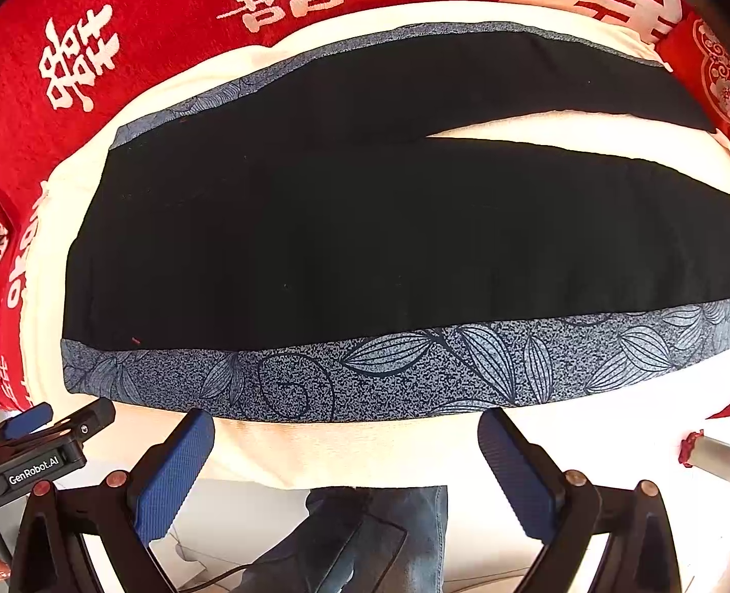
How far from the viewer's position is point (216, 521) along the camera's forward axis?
29.50 inches

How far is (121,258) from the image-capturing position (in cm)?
25.3

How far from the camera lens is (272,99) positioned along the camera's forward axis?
26.7 centimetres

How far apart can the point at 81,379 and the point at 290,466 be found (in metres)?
0.25

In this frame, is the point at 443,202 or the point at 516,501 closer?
the point at 516,501

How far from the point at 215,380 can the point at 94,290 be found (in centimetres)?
19.6

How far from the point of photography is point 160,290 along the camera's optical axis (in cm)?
23.6

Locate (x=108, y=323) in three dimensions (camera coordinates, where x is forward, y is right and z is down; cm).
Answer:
(23.3, -25.3, 2.2)

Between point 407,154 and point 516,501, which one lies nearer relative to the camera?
point 516,501

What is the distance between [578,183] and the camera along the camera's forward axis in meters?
0.19

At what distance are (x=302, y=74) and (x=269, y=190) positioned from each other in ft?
0.49

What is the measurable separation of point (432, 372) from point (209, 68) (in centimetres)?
45.6

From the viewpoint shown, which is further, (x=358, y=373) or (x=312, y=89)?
(x=312, y=89)

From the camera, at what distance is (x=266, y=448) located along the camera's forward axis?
0.20m

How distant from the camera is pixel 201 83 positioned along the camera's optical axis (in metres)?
0.30

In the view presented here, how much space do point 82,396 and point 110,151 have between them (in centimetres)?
33.4

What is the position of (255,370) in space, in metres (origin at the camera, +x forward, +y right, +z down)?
(0.202, -0.075, 0.050)

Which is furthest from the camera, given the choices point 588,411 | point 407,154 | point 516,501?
point 407,154

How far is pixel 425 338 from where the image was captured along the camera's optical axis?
0.19m

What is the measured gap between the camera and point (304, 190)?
0.746 feet

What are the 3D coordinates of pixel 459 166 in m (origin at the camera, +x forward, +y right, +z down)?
(0.211, 0.070, -0.096)

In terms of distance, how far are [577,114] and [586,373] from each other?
0.23 m

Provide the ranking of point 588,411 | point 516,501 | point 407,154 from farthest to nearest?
point 407,154 > point 588,411 > point 516,501
